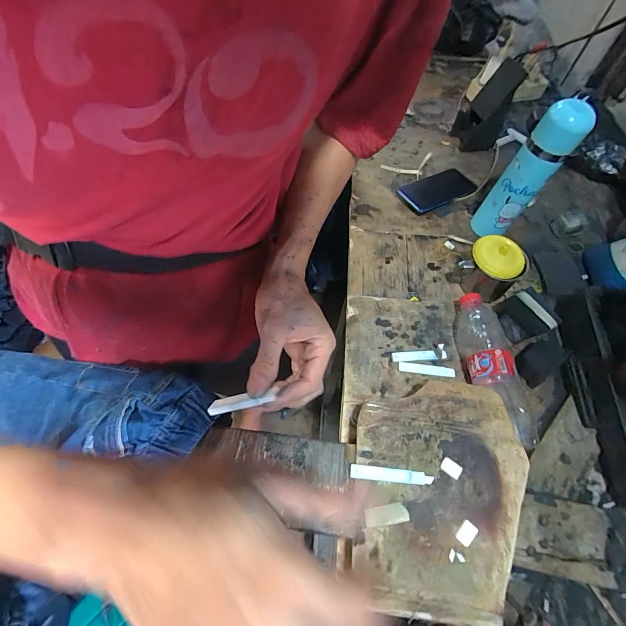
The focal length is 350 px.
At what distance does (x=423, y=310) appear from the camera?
0.571 metres

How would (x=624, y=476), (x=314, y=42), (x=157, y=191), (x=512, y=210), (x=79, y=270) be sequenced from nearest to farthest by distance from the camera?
(x=314, y=42)
(x=157, y=191)
(x=79, y=270)
(x=624, y=476)
(x=512, y=210)

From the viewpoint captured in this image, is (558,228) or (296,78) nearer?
(296,78)

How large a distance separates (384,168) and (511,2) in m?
1.005

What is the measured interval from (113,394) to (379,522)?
1.129 ft

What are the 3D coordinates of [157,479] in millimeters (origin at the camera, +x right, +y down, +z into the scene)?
(-77, 83, 174)

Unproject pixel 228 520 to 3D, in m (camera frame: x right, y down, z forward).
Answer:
(-0.039, 0.096, 0.163)

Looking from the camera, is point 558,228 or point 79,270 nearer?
point 79,270

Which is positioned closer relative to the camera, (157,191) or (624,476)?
(157,191)

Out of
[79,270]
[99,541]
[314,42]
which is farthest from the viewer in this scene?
[79,270]

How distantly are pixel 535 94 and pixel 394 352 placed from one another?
781mm

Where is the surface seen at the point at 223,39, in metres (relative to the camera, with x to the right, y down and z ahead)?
(-0.049, -0.149, 0.191)

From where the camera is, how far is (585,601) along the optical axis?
15.90 inches

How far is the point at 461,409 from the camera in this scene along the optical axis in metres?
0.437

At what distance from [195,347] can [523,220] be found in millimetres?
638

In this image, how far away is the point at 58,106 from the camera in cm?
20.0

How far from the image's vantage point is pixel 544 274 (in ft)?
1.962

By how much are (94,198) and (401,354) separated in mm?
425

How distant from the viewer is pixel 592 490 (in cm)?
45.0

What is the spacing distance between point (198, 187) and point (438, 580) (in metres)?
0.438

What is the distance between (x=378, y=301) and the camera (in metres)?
0.578

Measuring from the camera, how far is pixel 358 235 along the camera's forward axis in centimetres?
63.8

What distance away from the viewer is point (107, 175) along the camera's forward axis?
0.820 ft
